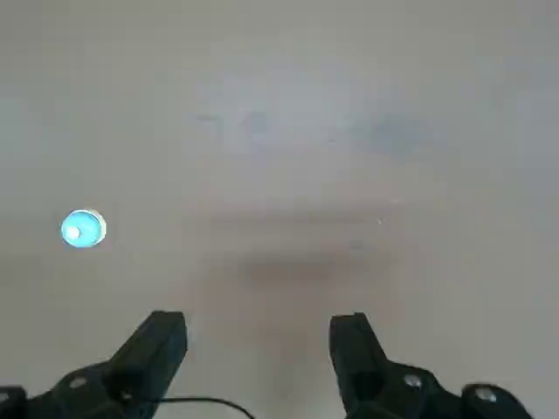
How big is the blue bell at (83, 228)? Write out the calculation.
True span ≈ 6.1 cm
Edge pixels: (83, 209), (83, 247)
Span in the image = 247 - 209 = 38 px
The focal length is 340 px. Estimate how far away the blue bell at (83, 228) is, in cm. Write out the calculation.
Depth = focal length * true span / span in the image = 340 * 6.1 / 38 = 54.6 cm
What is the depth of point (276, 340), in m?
0.603
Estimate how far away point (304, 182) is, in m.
0.554
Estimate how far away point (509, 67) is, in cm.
52.4
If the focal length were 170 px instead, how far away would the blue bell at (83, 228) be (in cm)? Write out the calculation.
Depth = focal length * true span / span in the image = 170 * 6.1 / 38 = 27.3 cm
